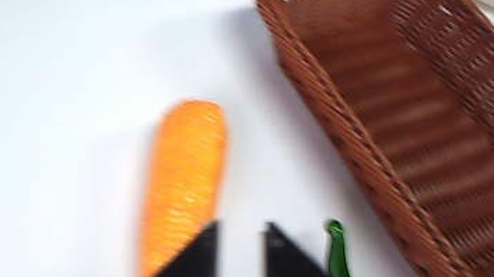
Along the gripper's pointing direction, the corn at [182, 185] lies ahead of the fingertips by 8.6 in.
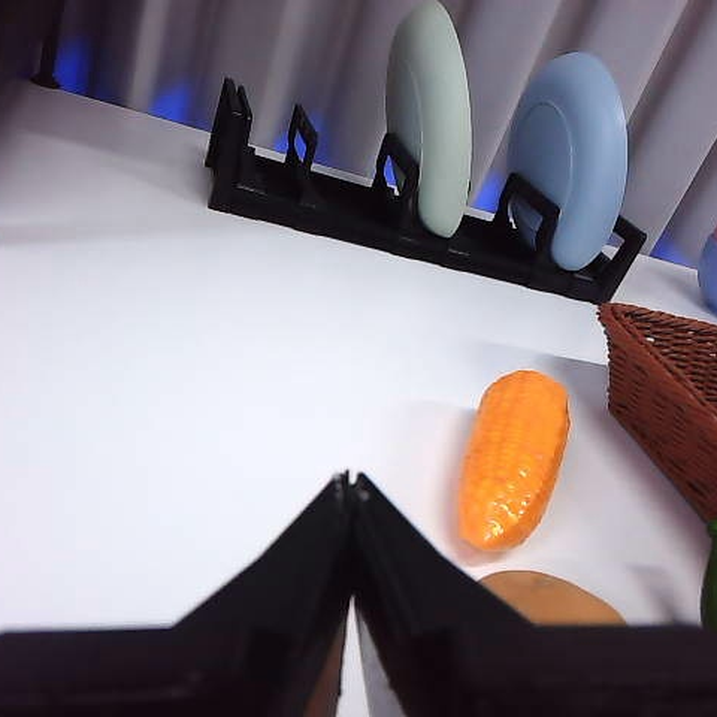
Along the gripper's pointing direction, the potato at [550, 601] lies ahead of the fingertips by 2.3 in.
